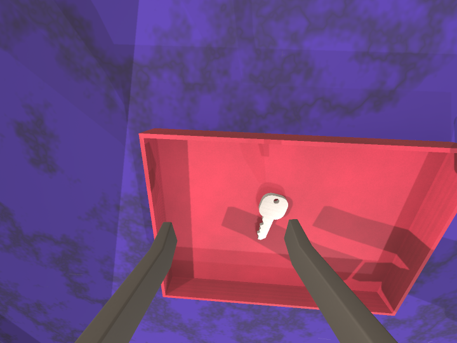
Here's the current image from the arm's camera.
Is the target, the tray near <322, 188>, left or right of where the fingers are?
That's right.
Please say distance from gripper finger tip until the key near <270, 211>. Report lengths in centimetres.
The key near <270, 211> is 3.5cm away.
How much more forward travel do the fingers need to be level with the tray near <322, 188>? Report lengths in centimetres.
It's 2.5cm.
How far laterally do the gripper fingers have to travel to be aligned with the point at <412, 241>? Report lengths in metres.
0.130m to the right, roughly.
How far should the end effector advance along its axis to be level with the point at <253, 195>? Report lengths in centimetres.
About 2.6cm, forward only.
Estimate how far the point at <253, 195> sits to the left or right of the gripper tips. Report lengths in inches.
0.7in to the right, roughly.
